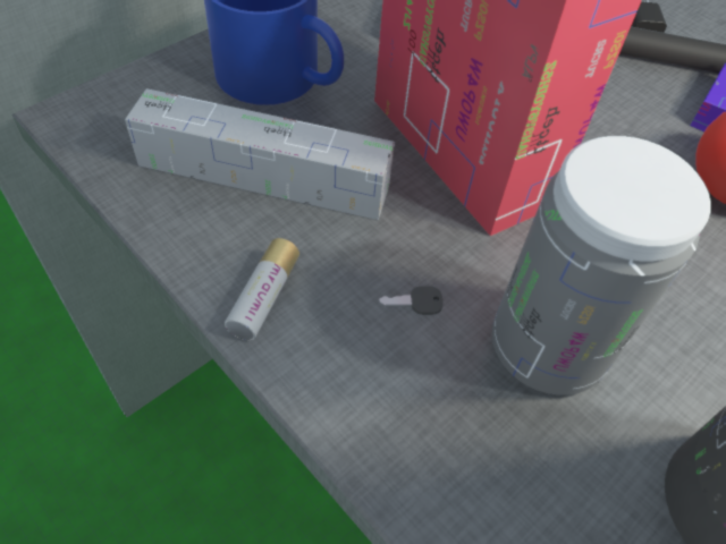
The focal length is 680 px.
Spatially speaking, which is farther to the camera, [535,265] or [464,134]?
[464,134]

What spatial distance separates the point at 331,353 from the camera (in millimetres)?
429

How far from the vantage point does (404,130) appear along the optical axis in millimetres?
546

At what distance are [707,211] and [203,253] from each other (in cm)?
31.1

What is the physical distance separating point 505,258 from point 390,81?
0.556 ft

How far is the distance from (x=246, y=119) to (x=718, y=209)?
0.36 meters

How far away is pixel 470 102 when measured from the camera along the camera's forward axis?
449 mm

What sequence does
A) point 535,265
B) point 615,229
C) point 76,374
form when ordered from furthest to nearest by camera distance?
point 76,374
point 535,265
point 615,229

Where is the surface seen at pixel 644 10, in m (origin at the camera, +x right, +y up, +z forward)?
(0.265, 0.246, 0.641)

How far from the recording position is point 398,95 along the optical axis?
1.744 feet

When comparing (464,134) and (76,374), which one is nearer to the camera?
(464,134)

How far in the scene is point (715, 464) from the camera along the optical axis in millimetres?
337

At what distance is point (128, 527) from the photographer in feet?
3.94

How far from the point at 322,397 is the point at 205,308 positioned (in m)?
0.10

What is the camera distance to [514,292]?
38.6 centimetres

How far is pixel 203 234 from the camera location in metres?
0.48

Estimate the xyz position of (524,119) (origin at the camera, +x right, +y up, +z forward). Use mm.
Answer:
(96, 91, 406)

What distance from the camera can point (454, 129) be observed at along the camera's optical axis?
479 millimetres

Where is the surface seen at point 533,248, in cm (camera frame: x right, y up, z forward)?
(8.8, 1.2, 35.1)

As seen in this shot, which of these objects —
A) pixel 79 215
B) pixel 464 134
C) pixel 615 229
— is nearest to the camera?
pixel 615 229

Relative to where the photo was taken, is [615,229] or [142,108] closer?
[615,229]

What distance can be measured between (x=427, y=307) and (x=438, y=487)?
0.12 meters

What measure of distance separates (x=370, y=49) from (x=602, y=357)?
1.199 ft
